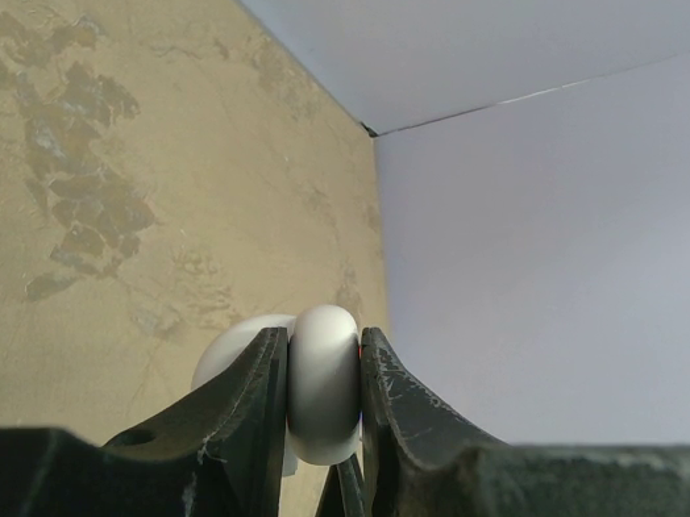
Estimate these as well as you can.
Depth estimate for the surface at (357, 67), please.
=> Looks like 72.0 cm.
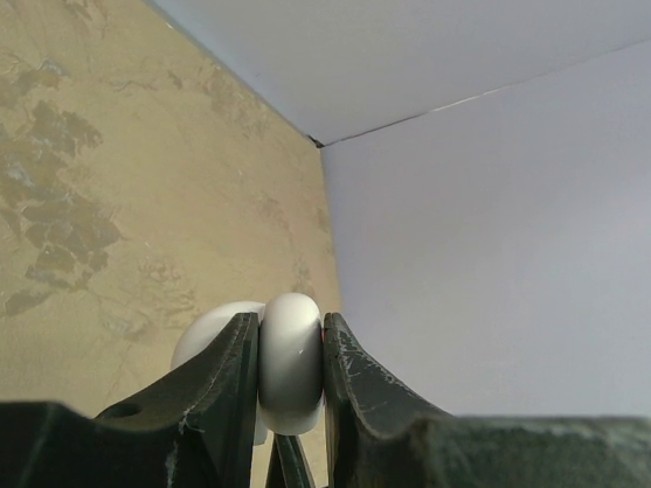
Depth estimate for the surface at (508, 141), please.
=> Looks like 78.4 cm.
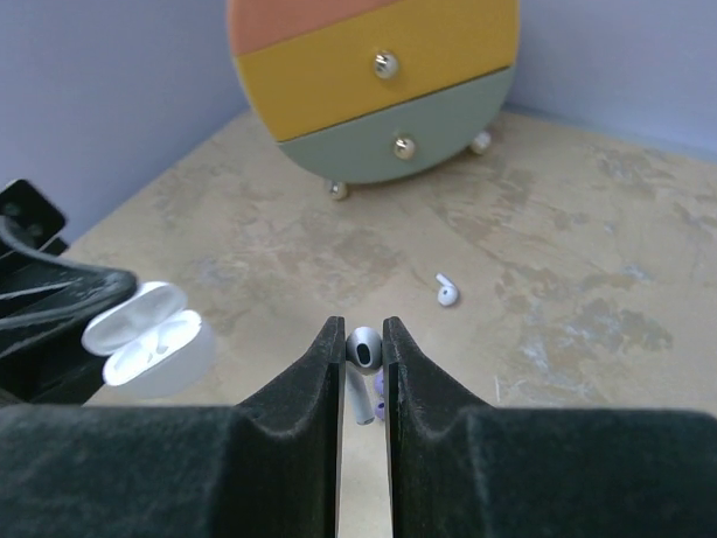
Depth estimate for the surface at (9, 225), please.
=> Looks like 25.6 cm.
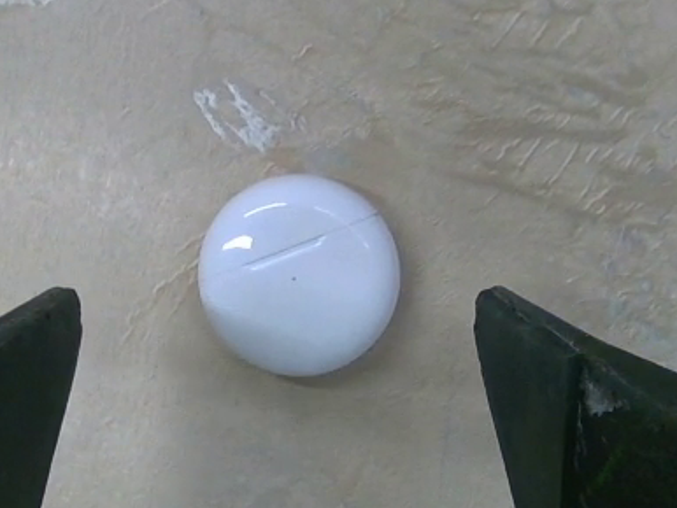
Depth estimate for the surface at (430, 344), please.
=> Looks like 18.3 cm.
